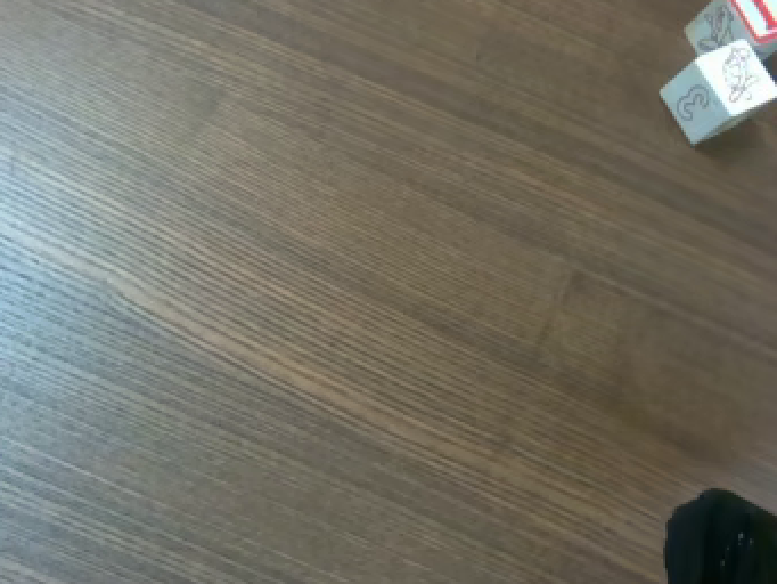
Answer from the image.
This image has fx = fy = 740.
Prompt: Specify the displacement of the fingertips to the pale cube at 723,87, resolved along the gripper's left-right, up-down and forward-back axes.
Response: 16.6 centimeters to the right, 0.4 centimeters up, 24.5 centimeters forward

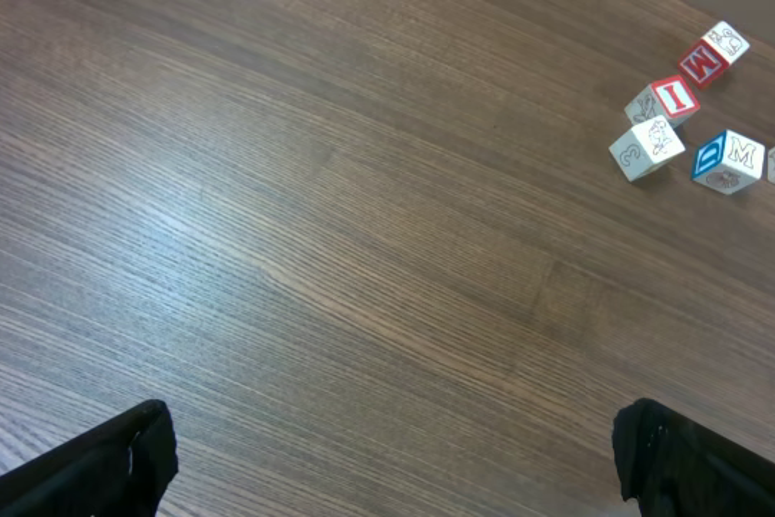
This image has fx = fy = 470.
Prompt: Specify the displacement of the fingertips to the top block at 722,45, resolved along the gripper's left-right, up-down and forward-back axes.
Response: 24.2 centimeters to the right, 6.5 centimeters up, 31.6 centimeters forward

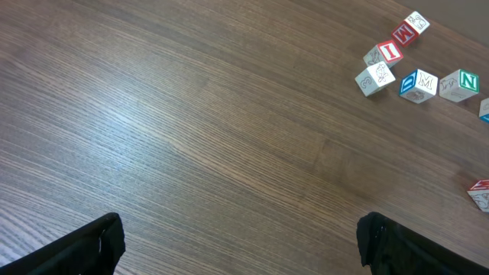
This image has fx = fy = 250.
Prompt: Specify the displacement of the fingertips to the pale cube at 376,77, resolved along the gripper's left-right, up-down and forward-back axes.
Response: 16.6 centimeters to the right, 0.4 centimeters up, 24.5 centimeters forward

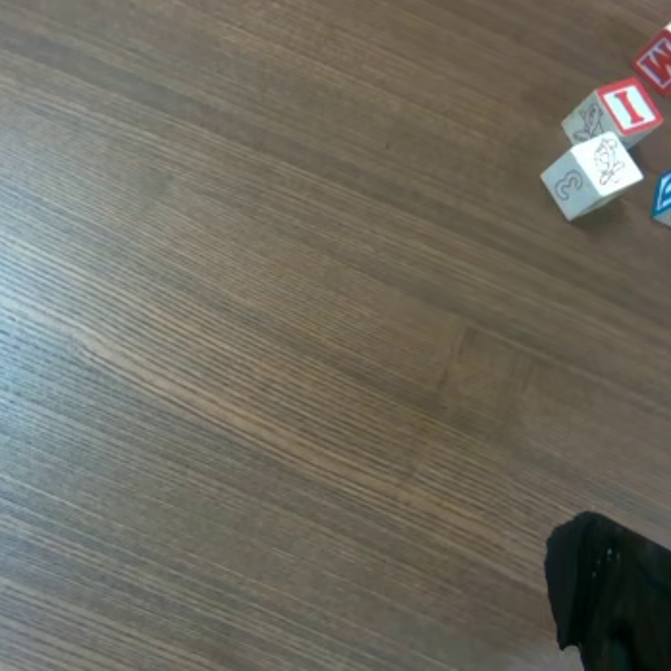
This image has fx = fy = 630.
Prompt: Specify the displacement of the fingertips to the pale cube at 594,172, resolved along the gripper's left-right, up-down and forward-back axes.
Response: 16.6 centimeters to the right, 0.4 centimeters up, 24.5 centimeters forward

